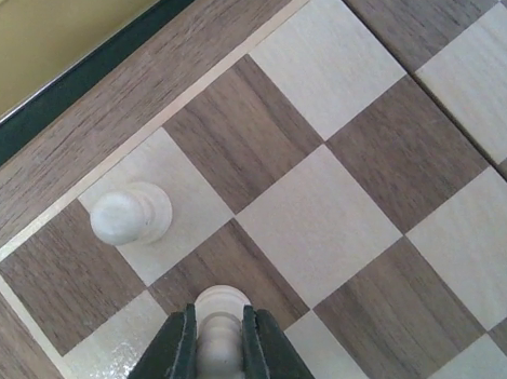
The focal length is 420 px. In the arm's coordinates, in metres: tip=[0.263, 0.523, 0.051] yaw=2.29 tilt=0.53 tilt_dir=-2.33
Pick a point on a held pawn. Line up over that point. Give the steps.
Held pawn: pixel (219, 366)
Where the gripper would land: (218, 333)
Offset right in the picture ≈ 0.001 m
Offset up in the picture ≈ -0.002 m
Picture right, in the arm's axes = (cos(yaw), sin(yaw)) = (cos(2.29), sin(2.29)) = (-0.659, 0.752)
Picture up, in the arm's axes = (-sin(yaw), cos(yaw)) = (-0.752, -0.659)
Move = offset right * picture right + offset up * picture up = 0.001 * (-0.659, 0.752) + (-0.002) * (-0.752, -0.659) = (0.001, 0.002) m
Goal = tip + move = (0.263, 0.523) + (0.001, 0.002) = (0.264, 0.525) m
Length of the move = sqrt(0.001^2 + 0.002^2) = 0.002 m
Lined up to begin with (within 0.02 m)? 0.002 < 0.02, so yes
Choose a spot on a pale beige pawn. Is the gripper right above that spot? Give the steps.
Pale beige pawn: pixel (218, 327)
Where the gripper would land: (218, 333)
Offset right in the picture ≈ 0.000 m
Offset up in the picture ≈ 0.004 m
Picture right, in the arm's axes = (cos(yaw), sin(yaw)) = (cos(2.29), sin(2.29)) = (-0.659, 0.752)
Picture up, in the arm's axes = (-sin(yaw), cos(yaw)) = (-0.752, -0.659)
Move = offset right * picture right + offset up * picture up = 0.000 * (-0.659, 0.752) + 0.004 * (-0.752, -0.659) = (-0.003, -0.003) m
Goal = tip + move = (0.263, 0.523) + (-0.003, -0.003) = (0.260, 0.520) m
Length of the move = sqrt((-0.003)^2 + (-0.003)^2) = 0.004 m
Lined up (within 0.02 m)? 0.004 < 0.02, so yes
